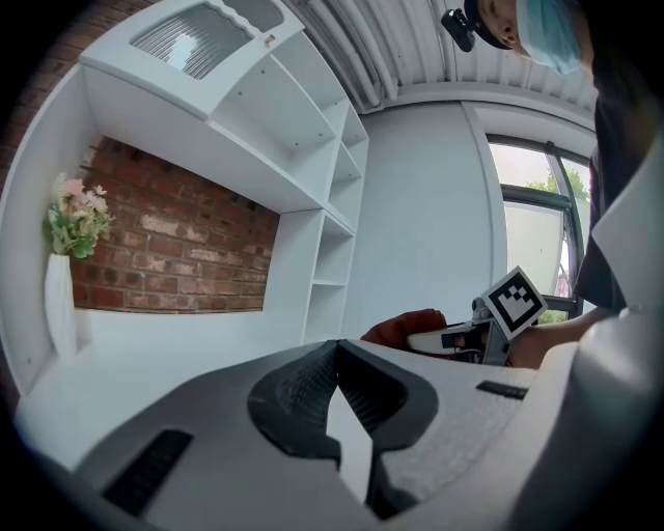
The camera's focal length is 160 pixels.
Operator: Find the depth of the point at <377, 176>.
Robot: 45.2 inches.
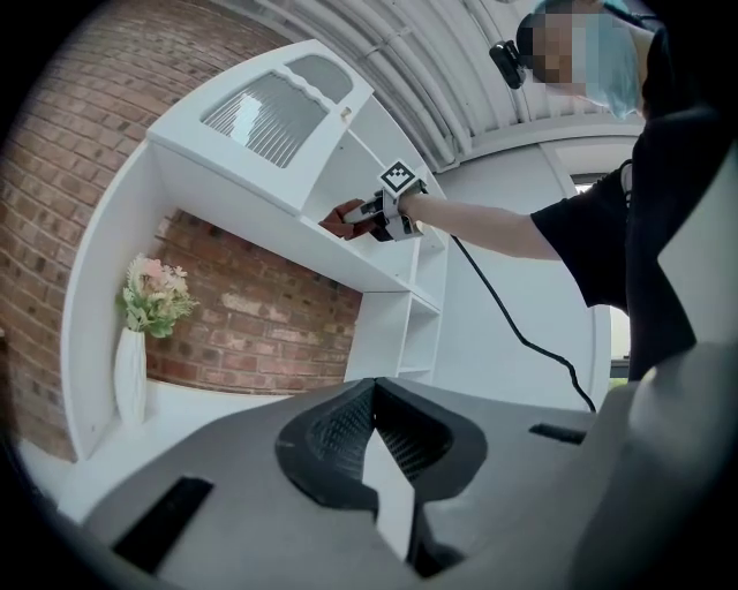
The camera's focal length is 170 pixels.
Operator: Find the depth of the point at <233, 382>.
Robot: 16.9 inches.
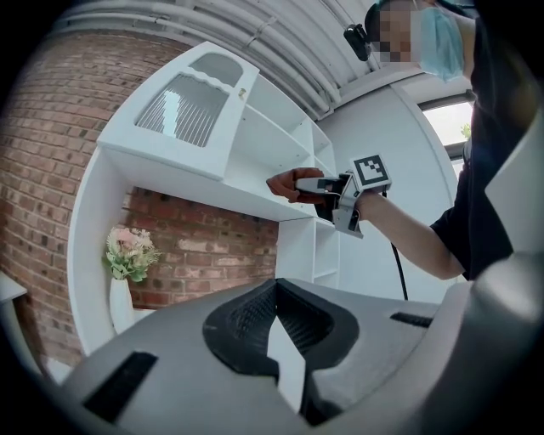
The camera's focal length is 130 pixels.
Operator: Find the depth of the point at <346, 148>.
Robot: 44.5 inches.
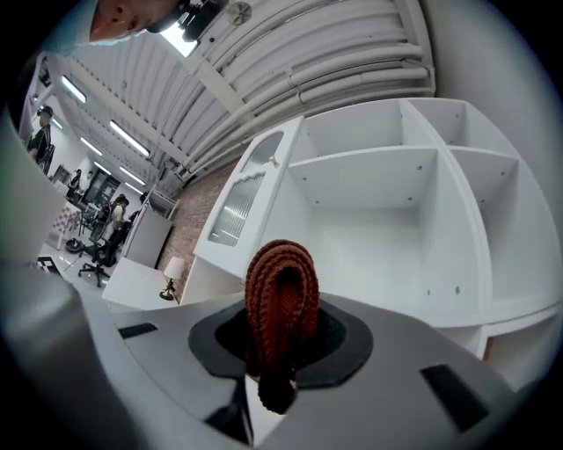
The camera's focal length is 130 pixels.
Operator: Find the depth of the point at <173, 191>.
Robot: 130.7 inches.
